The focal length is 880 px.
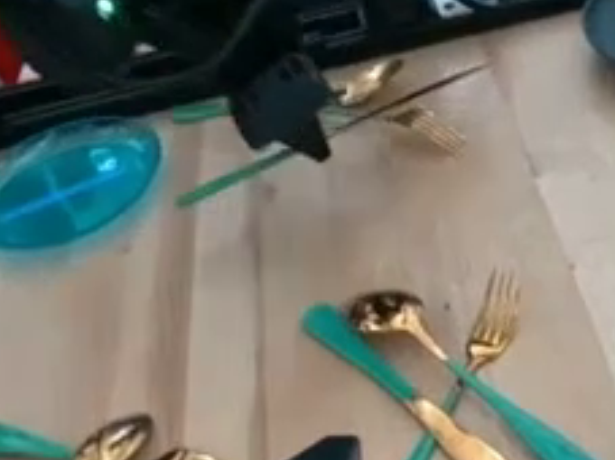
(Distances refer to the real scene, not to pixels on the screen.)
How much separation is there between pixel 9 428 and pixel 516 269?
1.010ft

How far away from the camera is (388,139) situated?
66.1 centimetres

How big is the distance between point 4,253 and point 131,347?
16.9cm

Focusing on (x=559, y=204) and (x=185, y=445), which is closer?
(x=185, y=445)

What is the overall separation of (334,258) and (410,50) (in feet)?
0.824

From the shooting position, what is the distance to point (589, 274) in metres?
0.498

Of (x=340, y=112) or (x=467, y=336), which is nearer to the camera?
(x=467, y=336)

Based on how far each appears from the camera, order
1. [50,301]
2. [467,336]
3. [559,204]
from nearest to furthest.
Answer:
[467,336]
[559,204]
[50,301]

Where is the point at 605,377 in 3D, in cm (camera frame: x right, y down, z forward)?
(15.7, 7.7, 43.8)

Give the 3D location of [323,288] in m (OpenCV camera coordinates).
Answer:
(0.012, 0.037, 0.556)

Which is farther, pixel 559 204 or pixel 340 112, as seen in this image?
pixel 340 112

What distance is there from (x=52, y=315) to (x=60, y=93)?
0.890ft

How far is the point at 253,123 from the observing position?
1.628 feet

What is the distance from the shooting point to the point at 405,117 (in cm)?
67.2

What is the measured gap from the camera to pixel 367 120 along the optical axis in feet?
2.254

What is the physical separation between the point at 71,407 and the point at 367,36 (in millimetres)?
387

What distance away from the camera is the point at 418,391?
468mm

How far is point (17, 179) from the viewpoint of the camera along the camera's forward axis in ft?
2.433

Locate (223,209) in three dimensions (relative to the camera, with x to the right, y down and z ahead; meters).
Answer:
(-0.056, -0.013, 0.649)

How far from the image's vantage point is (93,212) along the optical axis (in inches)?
26.96

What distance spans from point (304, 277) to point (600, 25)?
30.5cm

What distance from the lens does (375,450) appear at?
450mm

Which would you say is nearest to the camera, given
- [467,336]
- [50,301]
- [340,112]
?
[467,336]
